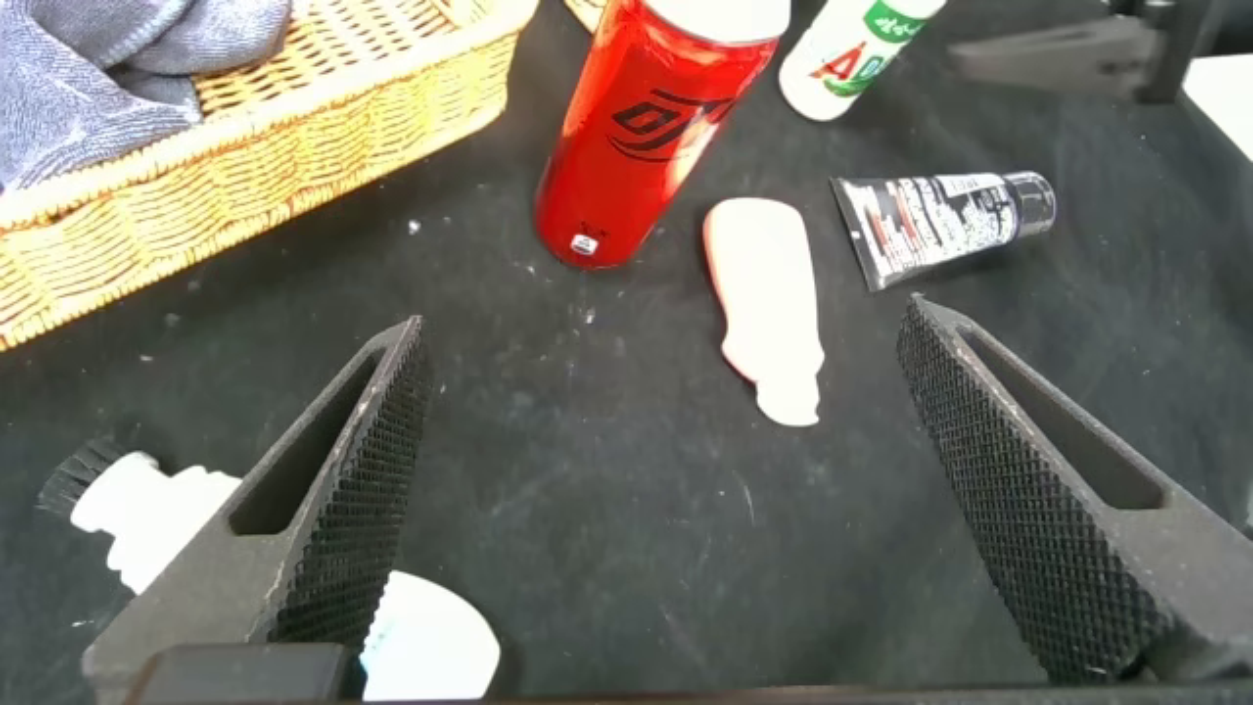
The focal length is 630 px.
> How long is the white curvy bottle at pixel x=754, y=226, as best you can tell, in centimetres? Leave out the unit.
11.6
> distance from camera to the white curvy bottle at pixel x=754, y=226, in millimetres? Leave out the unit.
319
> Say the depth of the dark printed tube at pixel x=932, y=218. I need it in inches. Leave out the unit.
14.7
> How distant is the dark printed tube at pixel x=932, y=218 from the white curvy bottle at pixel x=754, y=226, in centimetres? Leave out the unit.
13.1
